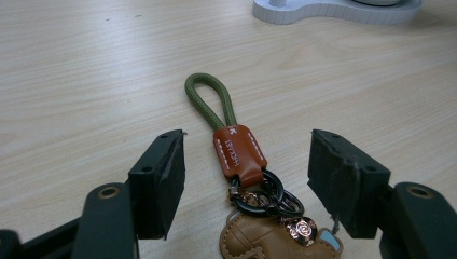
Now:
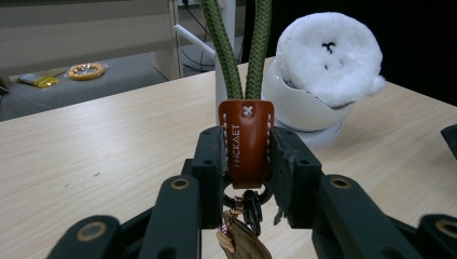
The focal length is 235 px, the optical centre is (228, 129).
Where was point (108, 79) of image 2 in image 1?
hidden
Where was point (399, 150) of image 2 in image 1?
out of view
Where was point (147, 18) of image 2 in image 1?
out of view
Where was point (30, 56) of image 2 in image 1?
out of view
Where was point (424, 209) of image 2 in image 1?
out of view
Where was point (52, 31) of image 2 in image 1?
out of view
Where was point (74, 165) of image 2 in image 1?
[115, 16]
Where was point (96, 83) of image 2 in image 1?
hidden
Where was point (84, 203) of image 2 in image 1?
[127, 40]
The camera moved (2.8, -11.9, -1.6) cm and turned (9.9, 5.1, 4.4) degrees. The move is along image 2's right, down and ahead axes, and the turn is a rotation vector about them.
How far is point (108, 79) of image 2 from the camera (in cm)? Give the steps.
Same point in image 1: hidden, so can't triangulate
Depth ~ 191.7 cm
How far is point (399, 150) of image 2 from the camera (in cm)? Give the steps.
Same point in image 1: out of view, so can't triangulate
Depth ~ 35.4 cm
